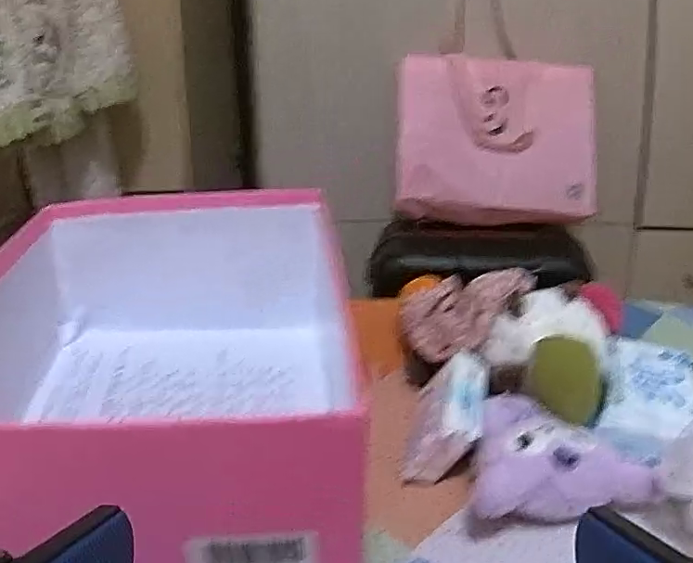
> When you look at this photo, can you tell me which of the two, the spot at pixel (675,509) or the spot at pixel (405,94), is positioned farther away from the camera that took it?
The spot at pixel (405,94).
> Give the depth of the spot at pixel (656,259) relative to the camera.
123.9 centimetres.
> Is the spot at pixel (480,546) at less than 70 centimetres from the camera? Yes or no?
Yes.
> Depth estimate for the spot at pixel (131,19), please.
119.6 centimetres.
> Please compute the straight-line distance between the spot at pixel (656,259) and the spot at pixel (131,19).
109.0 centimetres.
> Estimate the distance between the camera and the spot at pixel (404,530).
32.3 centimetres.
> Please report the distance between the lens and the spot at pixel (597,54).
109.6 centimetres.
